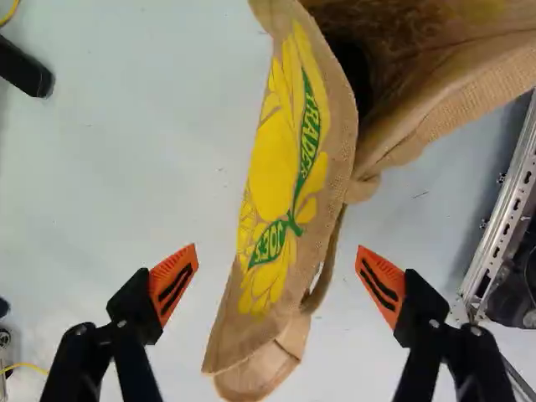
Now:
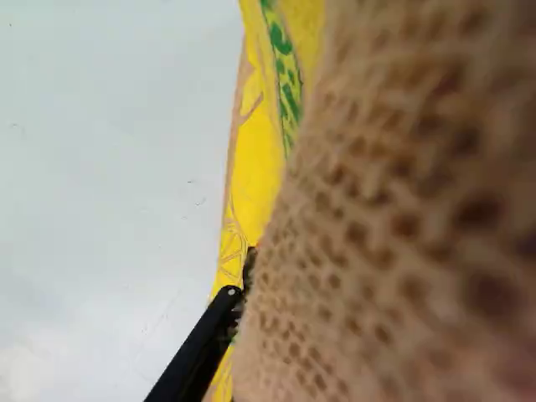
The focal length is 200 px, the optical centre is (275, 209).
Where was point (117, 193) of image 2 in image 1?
[167, 178]
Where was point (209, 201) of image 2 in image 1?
[235, 184]
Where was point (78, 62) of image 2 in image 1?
[145, 83]
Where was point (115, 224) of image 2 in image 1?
[163, 202]
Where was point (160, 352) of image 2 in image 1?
[189, 309]
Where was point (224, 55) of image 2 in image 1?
[249, 81]
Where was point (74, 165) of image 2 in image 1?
[136, 157]
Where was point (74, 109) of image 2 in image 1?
[140, 116]
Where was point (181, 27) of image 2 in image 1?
[221, 61]
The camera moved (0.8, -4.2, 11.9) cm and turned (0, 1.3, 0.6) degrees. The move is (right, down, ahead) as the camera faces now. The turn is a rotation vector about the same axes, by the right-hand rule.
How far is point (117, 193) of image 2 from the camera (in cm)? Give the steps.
Same point in image 1: (167, 178)
Lens distortion: small
With the camera's turn undone = (167, 178) rotated by (0, -1.3, -0.6) degrees = (161, 179)
Parallax in x = 161 − 117 = 44 px
Pixels from centre = 161 − 275 = -114 px
Depth = (focal length × move right − pixels from centre × move ahead) / parallax = (200 × 0.8 − (-114) × 11.9) / 44 = (160 − (-1356.6)) / 44 = 1516.6 / 44 = 34.5 cm
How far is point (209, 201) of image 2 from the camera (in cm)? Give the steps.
Same point in image 1: (235, 184)
Lens distortion: small
With the camera's turn undone = (235, 184) rotated by (0, -1.3, -0.6) degrees = (230, 184)
Parallax in x = 230 − 209 = 21 px
Pixels from centre = 230 − 275 = -45 px
Depth = (focal length × move right − pixels from centre × move ahead) / parallax = (200 × 0.8 − (-45) × 11.9) / 21 = (160 − (-535.5)) / 21 = 695.5 / 21 = 33.1 cm
